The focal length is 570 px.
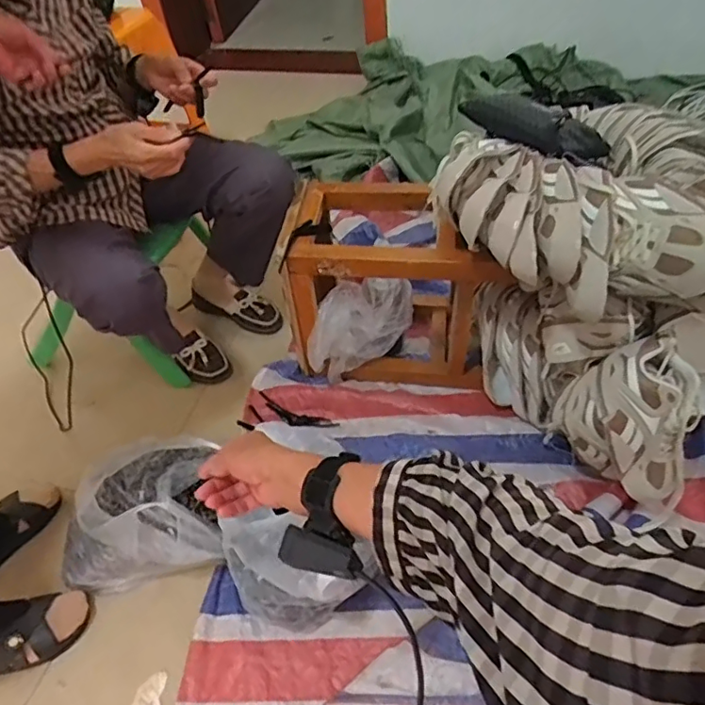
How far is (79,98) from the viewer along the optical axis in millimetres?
946

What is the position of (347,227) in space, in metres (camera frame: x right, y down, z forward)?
(-0.013, -0.304, 1.385)

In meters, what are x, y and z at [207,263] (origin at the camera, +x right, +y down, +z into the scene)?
(-0.322, -0.198, 1.267)

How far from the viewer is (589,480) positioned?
91.4 cm

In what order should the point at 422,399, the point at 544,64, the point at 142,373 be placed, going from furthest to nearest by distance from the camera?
the point at 544,64, the point at 142,373, the point at 422,399

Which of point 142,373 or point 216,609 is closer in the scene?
point 216,609

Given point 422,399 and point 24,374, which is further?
point 24,374

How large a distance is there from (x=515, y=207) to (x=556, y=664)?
600mm

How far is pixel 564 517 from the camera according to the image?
31.0 cm

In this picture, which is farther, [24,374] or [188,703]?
[24,374]

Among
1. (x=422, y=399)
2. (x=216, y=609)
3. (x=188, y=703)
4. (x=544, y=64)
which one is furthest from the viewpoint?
(x=544, y=64)

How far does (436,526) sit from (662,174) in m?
0.60

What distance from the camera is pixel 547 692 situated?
24.2 cm

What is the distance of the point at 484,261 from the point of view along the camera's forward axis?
2.826 ft

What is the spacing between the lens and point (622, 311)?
2.677 feet

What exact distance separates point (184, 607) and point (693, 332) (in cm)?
87.0

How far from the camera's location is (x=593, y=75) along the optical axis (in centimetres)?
170.6

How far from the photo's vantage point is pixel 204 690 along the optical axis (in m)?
0.79

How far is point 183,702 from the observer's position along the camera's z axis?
78.5 cm

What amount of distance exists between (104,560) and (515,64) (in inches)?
71.04

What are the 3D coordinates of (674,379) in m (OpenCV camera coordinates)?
(0.430, 0.036, 0.760)

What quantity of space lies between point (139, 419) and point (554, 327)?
0.82 metres

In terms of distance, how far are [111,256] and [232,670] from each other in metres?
0.61
